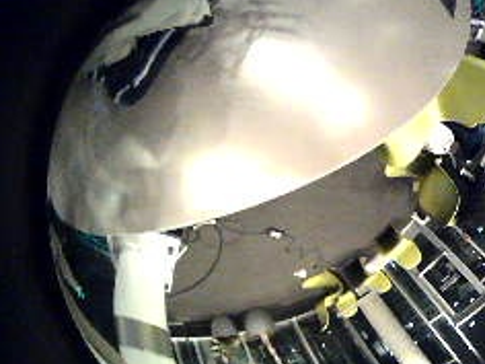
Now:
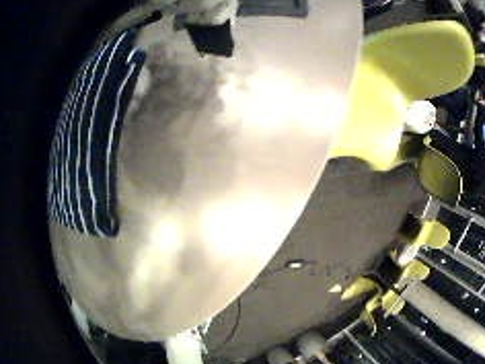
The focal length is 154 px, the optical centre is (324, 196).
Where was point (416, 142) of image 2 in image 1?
[424, 162]
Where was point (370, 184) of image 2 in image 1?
[371, 183]
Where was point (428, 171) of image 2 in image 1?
[428, 191]
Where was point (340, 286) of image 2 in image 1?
[305, 273]
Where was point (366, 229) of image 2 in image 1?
[351, 224]
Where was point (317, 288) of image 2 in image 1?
[285, 267]
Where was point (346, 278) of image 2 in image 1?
[314, 267]
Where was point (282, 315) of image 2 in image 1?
[241, 284]
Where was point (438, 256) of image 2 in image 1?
[403, 275]
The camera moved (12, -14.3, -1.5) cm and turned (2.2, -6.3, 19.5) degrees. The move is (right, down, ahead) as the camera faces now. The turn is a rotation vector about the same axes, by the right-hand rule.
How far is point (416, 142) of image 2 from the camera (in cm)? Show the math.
Same point in image 1: (424, 162)
Lens distortion: too large to triangulate
Depth ≈ 146.8 cm
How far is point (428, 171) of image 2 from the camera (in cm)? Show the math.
Same point in image 1: (428, 191)
Lens distortion: too large to triangulate
Depth ≈ 104.2 cm
